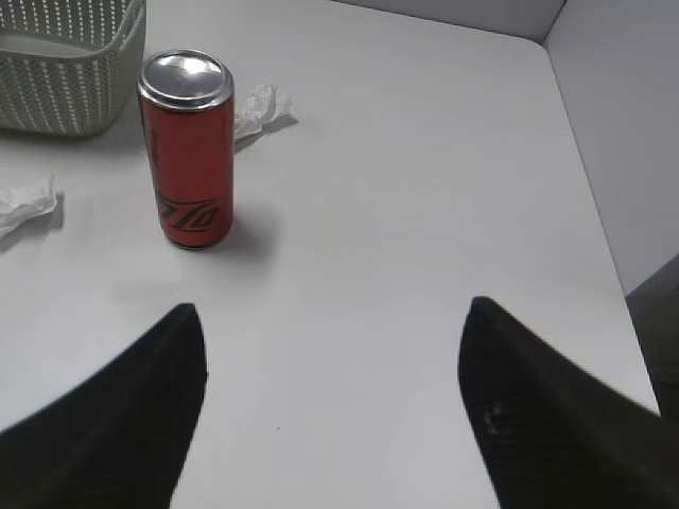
In the gripper's forward direction, the gap from the tips to the cola measures 8.2 inches.
